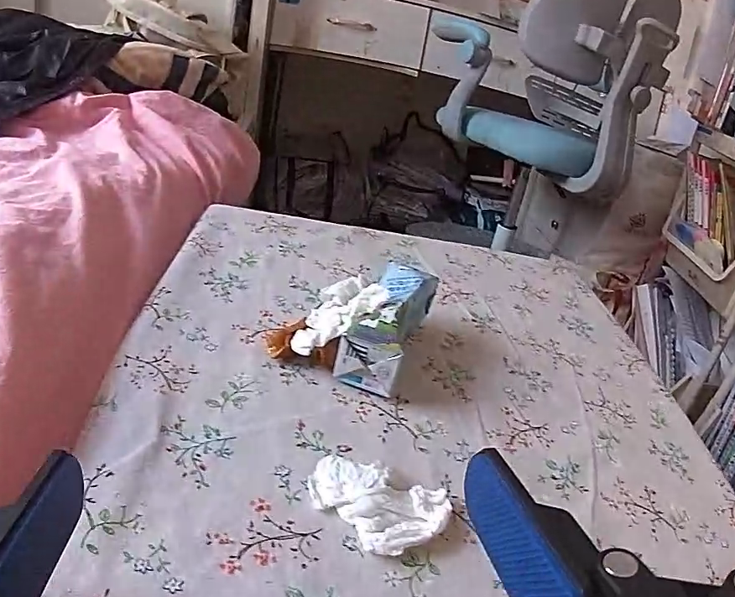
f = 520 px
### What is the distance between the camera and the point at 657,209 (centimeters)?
109.9 centimetres

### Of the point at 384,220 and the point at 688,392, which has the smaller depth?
The point at 688,392

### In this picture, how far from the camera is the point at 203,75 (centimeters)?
85.7 centimetres

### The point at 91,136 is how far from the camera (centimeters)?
60.5 centimetres

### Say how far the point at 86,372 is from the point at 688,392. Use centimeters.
111.9 centimetres

